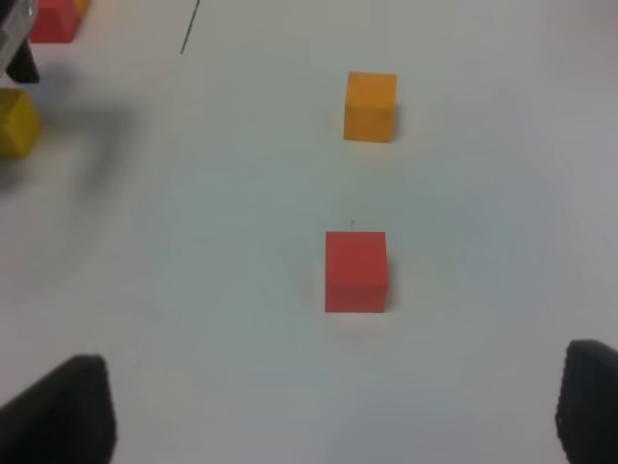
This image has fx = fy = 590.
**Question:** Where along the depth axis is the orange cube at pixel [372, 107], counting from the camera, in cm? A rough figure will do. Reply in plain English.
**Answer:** Along the camera's viewing axis, the orange cube at pixel [372, 107] is 48 centimeters out.

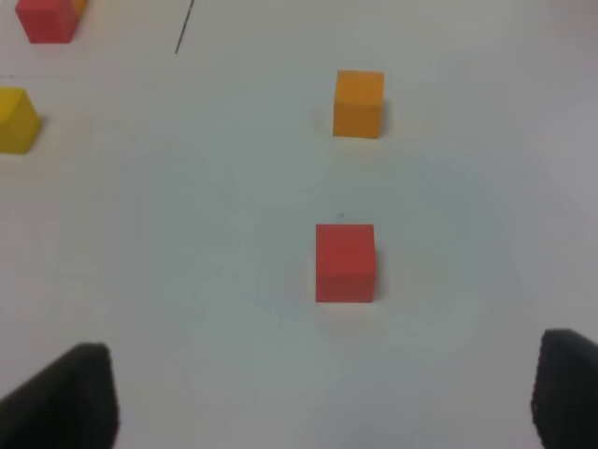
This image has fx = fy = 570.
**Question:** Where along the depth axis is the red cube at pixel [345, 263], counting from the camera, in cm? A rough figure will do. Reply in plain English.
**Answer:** Along the camera's viewing axis, the red cube at pixel [345, 263] is 37 centimeters out.

